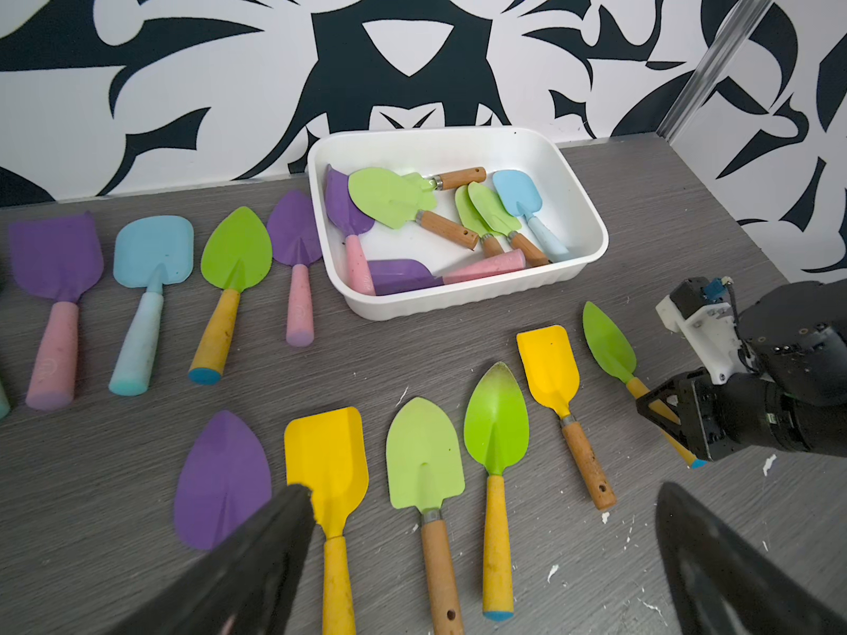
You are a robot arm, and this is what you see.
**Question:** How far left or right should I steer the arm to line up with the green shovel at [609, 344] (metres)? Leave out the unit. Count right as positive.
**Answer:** +0.171

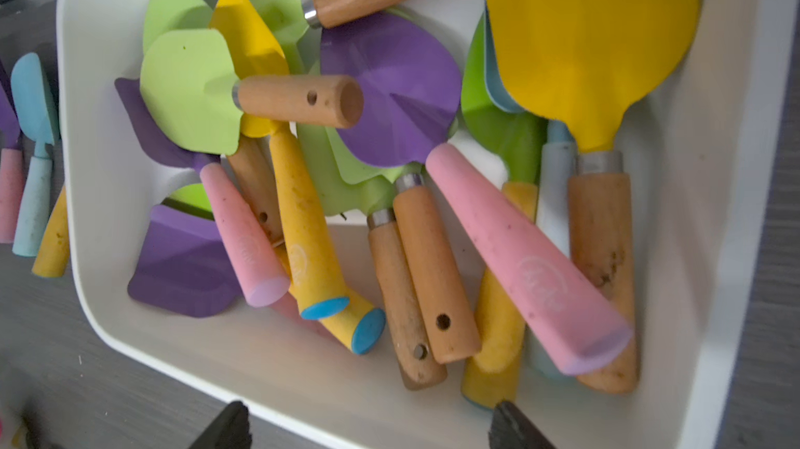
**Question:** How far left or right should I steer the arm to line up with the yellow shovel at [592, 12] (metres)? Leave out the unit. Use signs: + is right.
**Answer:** +0.077

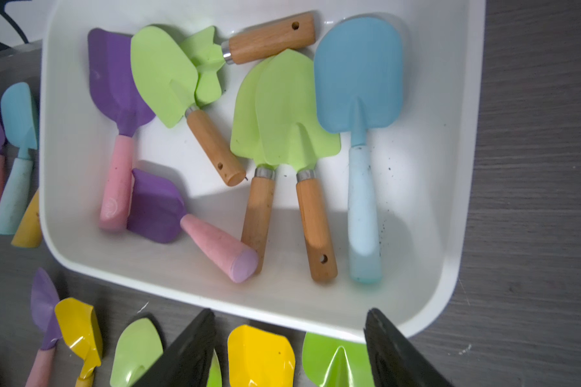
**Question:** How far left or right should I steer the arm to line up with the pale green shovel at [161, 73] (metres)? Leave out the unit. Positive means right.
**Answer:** -0.136

